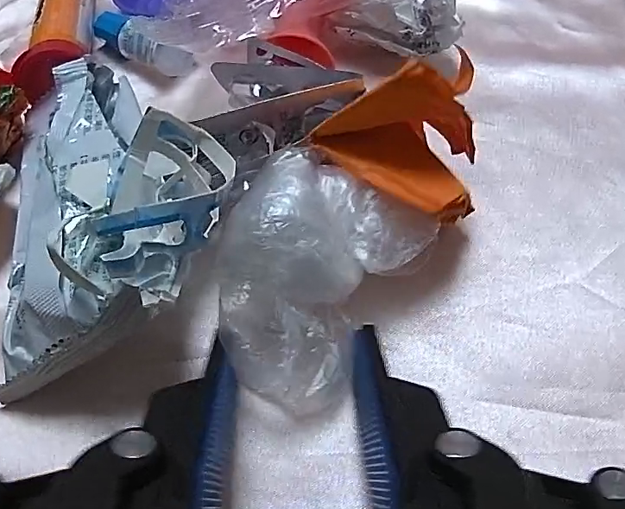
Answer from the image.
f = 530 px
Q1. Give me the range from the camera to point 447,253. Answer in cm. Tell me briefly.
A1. Point 447,253 sits 14.4 cm from the camera.

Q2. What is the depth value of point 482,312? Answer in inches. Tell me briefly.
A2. From the viewpoint of this photo, point 482,312 is 5.3 in away.

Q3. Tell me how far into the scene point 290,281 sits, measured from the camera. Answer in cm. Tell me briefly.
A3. The estimated depth of point 290,281 from the camera is 11.3 cm.

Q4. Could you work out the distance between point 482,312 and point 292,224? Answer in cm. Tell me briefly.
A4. A straight line from point 482,312 to point 292,224 would be 5.7 cm long.

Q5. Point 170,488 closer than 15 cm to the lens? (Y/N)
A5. Y

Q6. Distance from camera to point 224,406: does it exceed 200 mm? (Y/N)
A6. N

